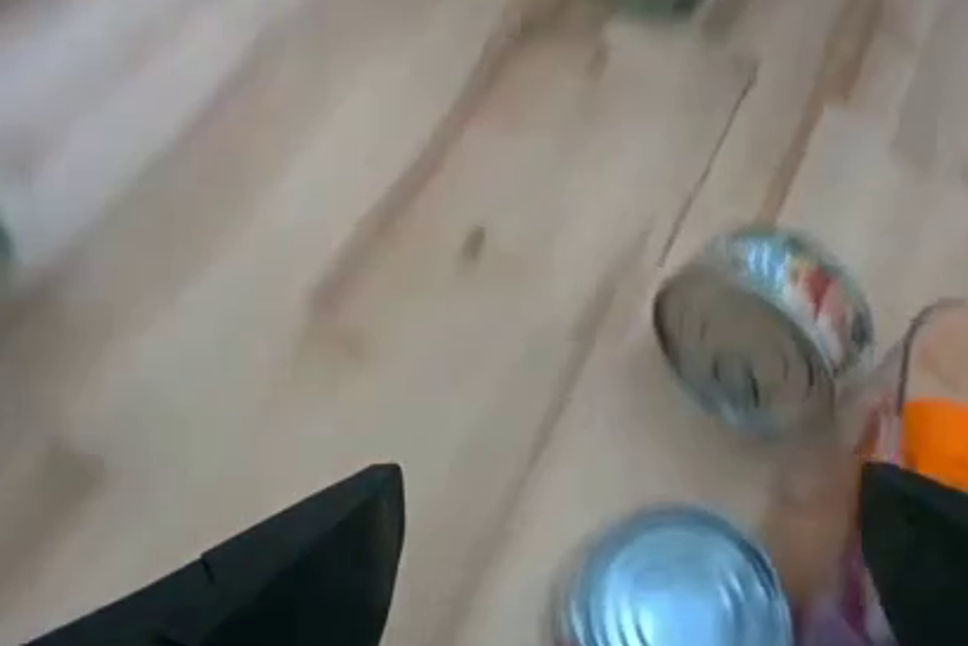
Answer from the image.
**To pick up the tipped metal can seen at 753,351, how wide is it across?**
The tipped metal can seen at 753,351: about 0.083 metres.

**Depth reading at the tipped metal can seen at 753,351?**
I'd estimate 0.300 metres.

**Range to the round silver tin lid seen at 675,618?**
Depth: 0.277 metres.

